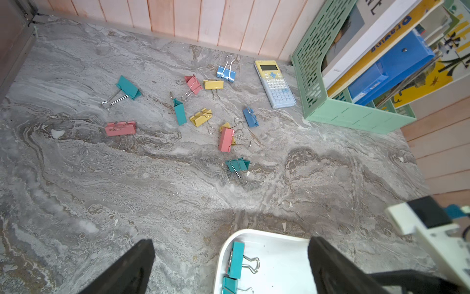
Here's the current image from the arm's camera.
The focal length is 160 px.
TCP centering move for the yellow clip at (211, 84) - 5 centimeters to the left, 4 centimeters up
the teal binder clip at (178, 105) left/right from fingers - 11 centimeters to the left
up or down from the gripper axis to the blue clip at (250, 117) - down
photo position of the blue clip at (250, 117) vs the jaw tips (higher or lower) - higher
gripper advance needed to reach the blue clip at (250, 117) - 35 centimeters
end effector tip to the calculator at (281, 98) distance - 45 centimeters
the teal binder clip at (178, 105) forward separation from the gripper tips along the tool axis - 28 centimeters
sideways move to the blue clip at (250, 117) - 5 centimeters to the right
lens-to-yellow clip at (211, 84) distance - 43 centimeters
